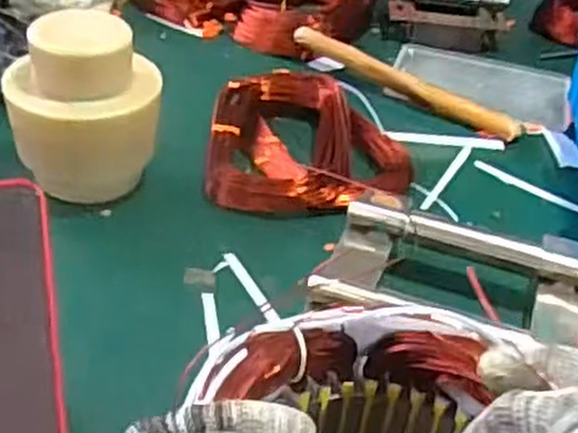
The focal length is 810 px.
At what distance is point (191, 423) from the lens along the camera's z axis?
0.236m

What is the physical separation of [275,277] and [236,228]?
7.0 centimetres

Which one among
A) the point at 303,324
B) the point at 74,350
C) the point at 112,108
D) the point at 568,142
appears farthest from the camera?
the point at 568,142

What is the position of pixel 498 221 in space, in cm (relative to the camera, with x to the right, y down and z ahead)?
(16.8, 0.4, 64.5)

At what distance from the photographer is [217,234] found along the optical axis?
2.001 ft

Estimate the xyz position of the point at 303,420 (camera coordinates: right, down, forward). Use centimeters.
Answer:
(0.4, 6.1, 24.0)

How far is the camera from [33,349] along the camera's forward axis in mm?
427

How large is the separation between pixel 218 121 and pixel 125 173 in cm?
12.5

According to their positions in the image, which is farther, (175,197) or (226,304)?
(175,197)

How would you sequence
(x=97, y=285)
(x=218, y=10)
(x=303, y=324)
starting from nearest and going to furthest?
1. (x=303, y=324)
2. (x=97, y=285)
3. (x=218, y=10)

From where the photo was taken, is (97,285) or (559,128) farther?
(559,128)

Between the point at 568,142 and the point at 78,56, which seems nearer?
the point at 78,56

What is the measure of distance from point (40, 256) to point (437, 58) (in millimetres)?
544

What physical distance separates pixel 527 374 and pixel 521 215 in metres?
0.405

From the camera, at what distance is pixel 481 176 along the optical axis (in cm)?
68.5

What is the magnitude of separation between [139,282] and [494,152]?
0.352 m

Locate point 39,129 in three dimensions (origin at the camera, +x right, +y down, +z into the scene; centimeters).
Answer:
(-17.6, -6.2, 57.4)

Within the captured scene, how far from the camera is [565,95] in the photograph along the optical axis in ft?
2.621

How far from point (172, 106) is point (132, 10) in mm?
188

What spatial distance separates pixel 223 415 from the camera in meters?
0.237

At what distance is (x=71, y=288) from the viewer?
1.708 ft

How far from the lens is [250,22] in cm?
87.1

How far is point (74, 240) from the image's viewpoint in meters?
0.571
